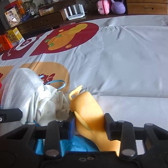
(1) Report the depth value at the crumpled white cloth seen at (x=46, y=100). Round it.
Solution: About 18 centimeters
(2) What's the z-distance of the point at (x=104, y=51) from the camera? Round it.
Solution: About 30 centimeters
(3) The point at (x=86, y=148) — depth? Round it.
Solution: About 15 centimeters
(4) Tell me the distance between the crumpled white cloth seen at (x=46, y=100) and the blue fabric seen at (x=79, y=146). Round it.
Solution: About 8 centimeters
(5) What is the distance between the camera and the point at (x=151, y=94)? Round it.
Solution: About 18 centimeters
(6) Depth of the point at (x=29, y=74) from the viewer? Round it.
Solution: About 18 centimeters
